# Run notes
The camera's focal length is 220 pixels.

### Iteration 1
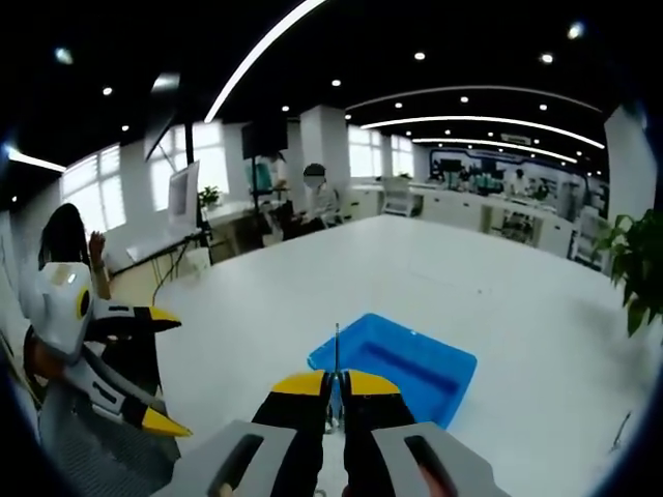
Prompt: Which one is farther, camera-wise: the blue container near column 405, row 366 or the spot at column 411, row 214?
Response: The spot at column 411, row 214


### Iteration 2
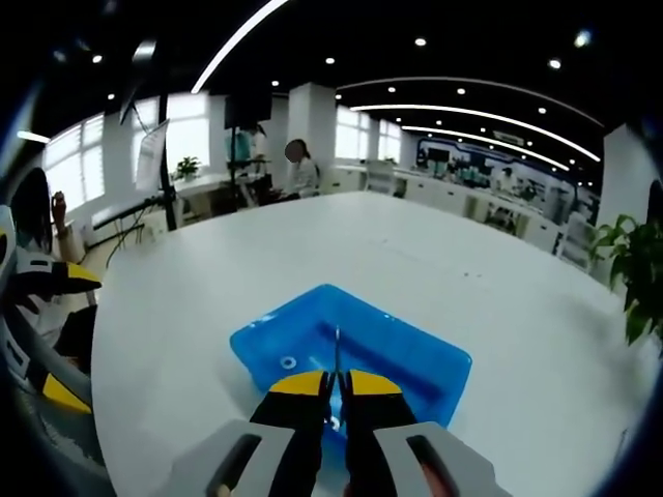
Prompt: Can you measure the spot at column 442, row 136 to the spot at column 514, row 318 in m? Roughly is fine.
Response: 6.20 m

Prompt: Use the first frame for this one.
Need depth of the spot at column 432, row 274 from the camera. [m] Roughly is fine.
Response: 0.50 m


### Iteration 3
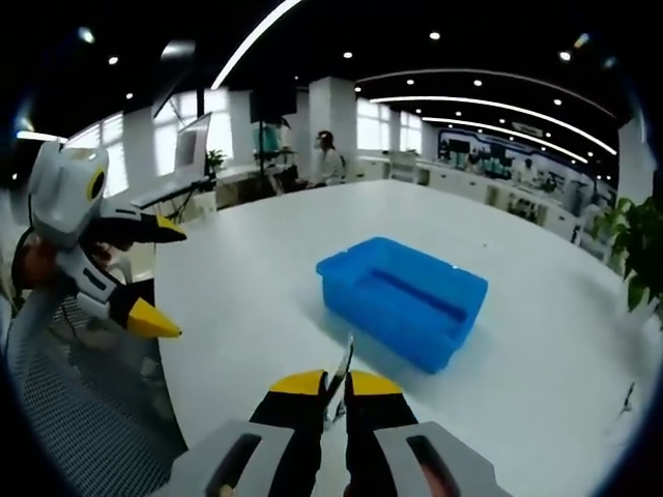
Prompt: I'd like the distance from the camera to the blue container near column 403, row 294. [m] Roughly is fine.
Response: 0.27 m

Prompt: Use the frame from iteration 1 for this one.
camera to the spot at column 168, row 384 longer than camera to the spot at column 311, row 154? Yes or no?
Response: No

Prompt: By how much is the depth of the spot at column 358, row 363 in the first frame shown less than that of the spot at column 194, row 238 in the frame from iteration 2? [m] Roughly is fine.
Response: 0.19 m

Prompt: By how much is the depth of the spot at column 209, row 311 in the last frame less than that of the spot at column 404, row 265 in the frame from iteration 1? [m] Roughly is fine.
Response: 0.32 m

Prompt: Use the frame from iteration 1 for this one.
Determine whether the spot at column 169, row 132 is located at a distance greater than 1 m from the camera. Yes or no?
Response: Yes

